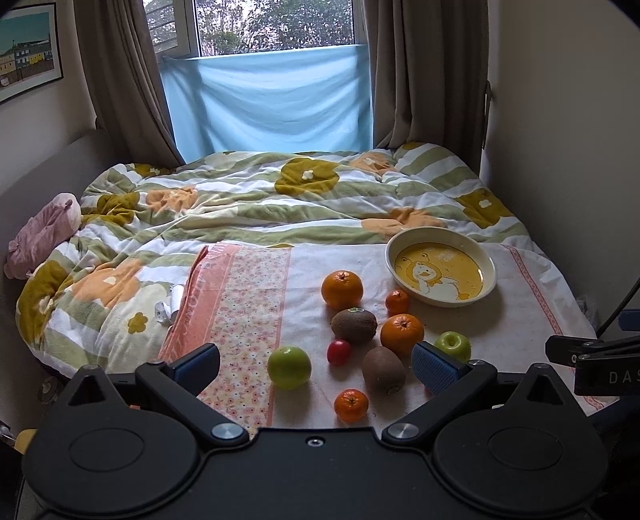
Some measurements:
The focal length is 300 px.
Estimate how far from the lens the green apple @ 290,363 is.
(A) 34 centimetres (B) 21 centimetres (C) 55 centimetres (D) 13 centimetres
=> A
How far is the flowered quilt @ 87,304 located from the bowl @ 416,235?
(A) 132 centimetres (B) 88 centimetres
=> B
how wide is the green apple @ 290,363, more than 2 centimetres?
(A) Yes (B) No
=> A
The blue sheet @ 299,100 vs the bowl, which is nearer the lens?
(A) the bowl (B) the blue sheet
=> A
